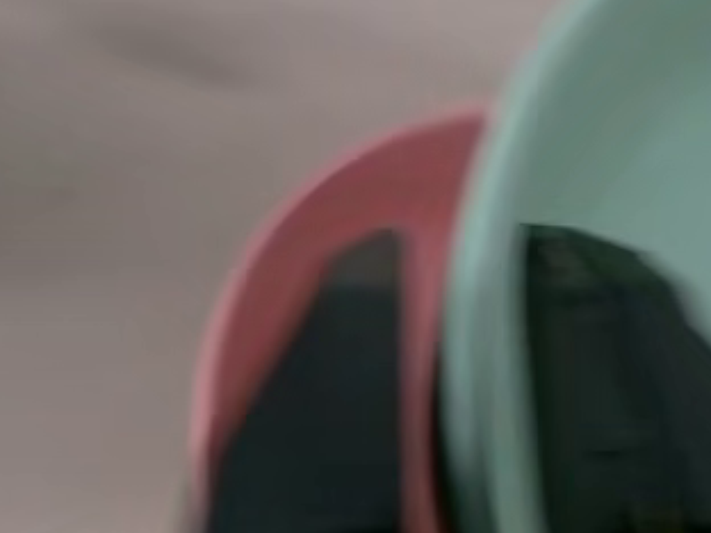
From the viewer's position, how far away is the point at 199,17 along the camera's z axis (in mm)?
253

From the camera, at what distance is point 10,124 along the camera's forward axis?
22.5 centimetres

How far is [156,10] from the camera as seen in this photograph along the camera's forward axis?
25.2 cm

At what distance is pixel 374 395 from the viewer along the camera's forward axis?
0.227ft

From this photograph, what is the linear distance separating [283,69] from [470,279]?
175 mm

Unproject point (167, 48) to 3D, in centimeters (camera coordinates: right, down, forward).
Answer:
(-5.2, -6.0, 24.5)

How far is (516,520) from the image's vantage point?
70mm

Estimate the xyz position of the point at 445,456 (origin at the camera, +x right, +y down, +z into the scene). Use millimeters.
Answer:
(7, 15, 74)

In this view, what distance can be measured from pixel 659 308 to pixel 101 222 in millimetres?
161

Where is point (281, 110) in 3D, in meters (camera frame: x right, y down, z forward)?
(-0.020, -0.042, 0.238)

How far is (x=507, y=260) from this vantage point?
83 millimetres

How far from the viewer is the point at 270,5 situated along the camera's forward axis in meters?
0.260

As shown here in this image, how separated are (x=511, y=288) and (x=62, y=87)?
0.603 feet

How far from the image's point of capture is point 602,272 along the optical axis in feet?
0.256

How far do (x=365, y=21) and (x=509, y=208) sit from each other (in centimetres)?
18.7

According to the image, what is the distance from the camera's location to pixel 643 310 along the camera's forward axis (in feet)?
0.244
